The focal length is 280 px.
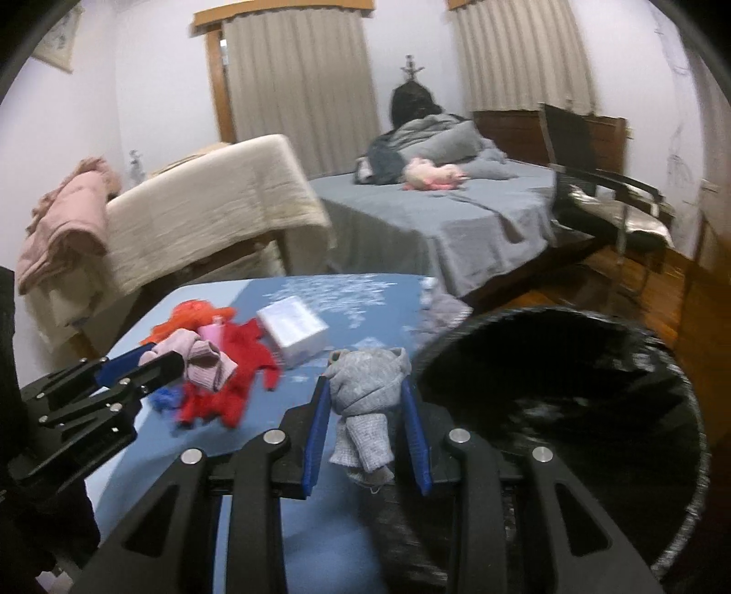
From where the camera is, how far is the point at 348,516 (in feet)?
0.54

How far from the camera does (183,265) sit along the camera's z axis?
66.2 centimetres

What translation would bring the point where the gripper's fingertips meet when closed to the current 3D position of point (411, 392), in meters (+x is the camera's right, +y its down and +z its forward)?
(0.017, -0.004, -0.021)

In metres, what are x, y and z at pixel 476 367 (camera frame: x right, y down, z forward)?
(0.126, 0.063, 0.298)

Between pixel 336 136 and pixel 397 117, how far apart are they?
76.0cm

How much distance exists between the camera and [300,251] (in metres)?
0.78

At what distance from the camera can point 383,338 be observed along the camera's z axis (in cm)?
32.8

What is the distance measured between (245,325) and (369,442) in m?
0.32

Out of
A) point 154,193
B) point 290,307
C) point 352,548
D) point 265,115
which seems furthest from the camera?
point 265,115

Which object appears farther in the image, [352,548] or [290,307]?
[290,307]

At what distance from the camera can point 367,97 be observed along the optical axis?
2.33 metres

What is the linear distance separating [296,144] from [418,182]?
1.76 m

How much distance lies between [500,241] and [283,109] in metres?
2.36

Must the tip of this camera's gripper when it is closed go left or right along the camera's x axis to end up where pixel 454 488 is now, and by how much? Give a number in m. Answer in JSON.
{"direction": "right", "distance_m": 0.024}

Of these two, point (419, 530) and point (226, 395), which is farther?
point (226, 395)

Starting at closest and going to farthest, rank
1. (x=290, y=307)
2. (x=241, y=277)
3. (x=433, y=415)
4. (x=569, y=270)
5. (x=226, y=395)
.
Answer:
1. (x=433, y=415)
2. (x=226, y=395)
3. (x=290, y=307)
4. (x=569, y=270)
5. (x=241, y=277)

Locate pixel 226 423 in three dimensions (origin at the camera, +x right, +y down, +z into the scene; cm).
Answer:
(-13.8, 11.1, 23.8)

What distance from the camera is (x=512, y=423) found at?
31.5 centimetres

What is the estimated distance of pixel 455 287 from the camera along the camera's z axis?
0.91 m

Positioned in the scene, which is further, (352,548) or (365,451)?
(352,548)

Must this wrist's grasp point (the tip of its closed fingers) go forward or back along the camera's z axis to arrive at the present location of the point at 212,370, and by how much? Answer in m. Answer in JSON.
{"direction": "forward", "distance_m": 0.035}

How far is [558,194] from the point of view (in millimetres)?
947

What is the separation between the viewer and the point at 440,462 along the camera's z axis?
2.76 inches

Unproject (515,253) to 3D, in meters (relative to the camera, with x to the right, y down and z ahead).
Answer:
(0.610, -0.235, 1.011)

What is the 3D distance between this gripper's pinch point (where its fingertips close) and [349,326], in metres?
0.23

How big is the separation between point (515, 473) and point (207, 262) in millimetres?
2690

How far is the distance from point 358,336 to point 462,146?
1545mm
